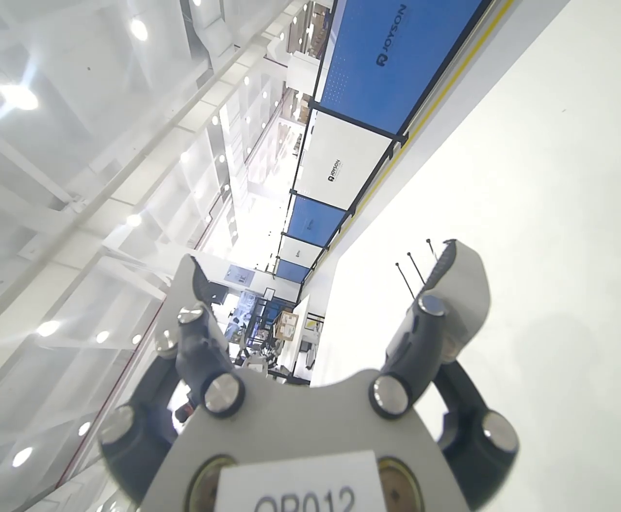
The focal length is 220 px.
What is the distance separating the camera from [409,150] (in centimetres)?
221.0

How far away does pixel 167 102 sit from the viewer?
3343 millimetres

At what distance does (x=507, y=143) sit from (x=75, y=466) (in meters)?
6.422

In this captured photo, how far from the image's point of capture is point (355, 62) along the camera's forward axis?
1907 millimetres

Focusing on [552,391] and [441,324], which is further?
[552,391]

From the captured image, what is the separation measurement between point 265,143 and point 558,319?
6.165 m

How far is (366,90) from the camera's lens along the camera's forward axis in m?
2.075

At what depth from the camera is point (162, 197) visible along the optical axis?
12.610ft

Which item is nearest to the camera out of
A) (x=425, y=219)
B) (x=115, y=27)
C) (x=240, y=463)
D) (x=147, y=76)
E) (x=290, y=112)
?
(x=240, y=463)

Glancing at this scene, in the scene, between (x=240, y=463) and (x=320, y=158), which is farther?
(x=320, y=158)

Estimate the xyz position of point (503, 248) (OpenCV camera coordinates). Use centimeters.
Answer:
(20.6, 0.8, 24.7)

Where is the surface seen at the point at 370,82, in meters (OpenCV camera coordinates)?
(0.429, -1.480, 2.012)

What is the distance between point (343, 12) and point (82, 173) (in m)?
3.483

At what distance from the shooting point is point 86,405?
3.587 metres

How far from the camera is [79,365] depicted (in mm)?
3400

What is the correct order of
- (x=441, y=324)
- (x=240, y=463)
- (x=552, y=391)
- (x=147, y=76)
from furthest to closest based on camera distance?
(x=147, y=76), (x=552, y=391), (x=441, y=324), (x=240, y=463)

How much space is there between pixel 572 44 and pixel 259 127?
613.5cm

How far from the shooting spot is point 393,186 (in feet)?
7.612

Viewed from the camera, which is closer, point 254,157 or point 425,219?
point 425,219

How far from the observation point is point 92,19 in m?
2.211

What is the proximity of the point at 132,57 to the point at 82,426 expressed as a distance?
573.1 cm

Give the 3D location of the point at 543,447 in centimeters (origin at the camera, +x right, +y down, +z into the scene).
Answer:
(17.1, 16.1, 16.6)

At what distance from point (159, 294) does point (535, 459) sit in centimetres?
575.7
